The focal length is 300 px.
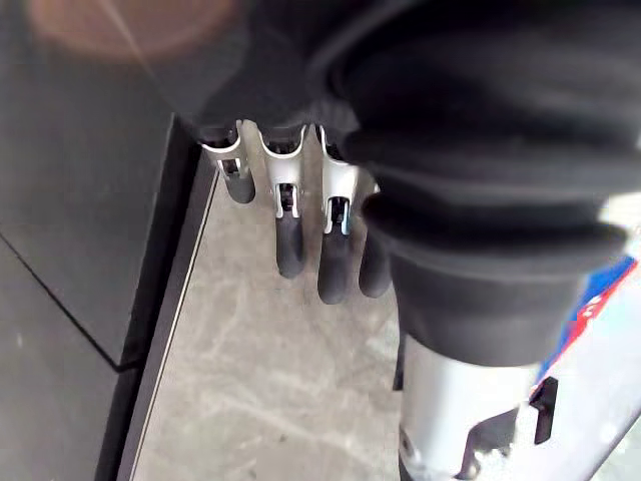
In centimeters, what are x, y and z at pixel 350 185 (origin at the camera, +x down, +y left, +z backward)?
(-2.6, -0.9, -12.1)

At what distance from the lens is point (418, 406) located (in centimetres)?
6.5

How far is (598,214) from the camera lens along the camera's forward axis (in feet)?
0.154

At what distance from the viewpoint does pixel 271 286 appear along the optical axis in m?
0.143

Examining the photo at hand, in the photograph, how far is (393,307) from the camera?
12.2cm

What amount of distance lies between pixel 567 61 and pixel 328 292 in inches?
3.83

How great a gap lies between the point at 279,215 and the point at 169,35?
0.075 meters

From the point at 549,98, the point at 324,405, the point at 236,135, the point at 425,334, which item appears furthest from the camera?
the point at 324,405

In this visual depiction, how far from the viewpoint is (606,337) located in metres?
0.106

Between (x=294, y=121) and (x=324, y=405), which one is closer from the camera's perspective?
(x=294, y=121)

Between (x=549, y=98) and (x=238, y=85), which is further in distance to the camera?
(x=238, y=85)

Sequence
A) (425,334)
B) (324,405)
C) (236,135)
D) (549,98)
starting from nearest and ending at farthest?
(549,98)
(425,334)
(236,135)
(324,405)

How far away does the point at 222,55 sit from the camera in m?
0.064

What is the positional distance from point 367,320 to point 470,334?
0.239ft

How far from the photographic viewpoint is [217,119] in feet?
0.271

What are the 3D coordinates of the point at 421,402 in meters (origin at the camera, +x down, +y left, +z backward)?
(0.032, -0.020, -0.064)

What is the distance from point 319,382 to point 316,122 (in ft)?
0.368

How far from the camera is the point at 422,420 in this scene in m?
0.064

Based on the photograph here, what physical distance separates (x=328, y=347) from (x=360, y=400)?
2.6cm

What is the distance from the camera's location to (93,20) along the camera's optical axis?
0.597 ft

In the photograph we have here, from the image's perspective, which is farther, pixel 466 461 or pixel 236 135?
pixel 236 135

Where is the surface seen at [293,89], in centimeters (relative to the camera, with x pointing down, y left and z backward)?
(-3.5, 0.7, -6.5)

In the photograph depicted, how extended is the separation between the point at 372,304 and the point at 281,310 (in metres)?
0.044
